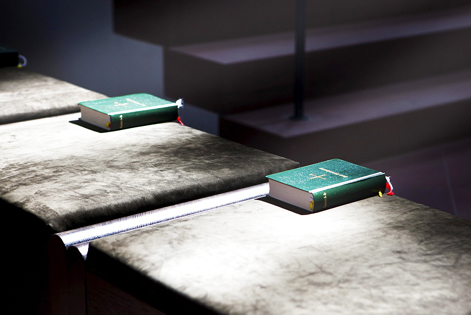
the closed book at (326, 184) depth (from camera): 1.35 metres
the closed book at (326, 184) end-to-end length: 0.18 metres
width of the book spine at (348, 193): 0.03 metres
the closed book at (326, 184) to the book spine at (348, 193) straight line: 0.04 metres
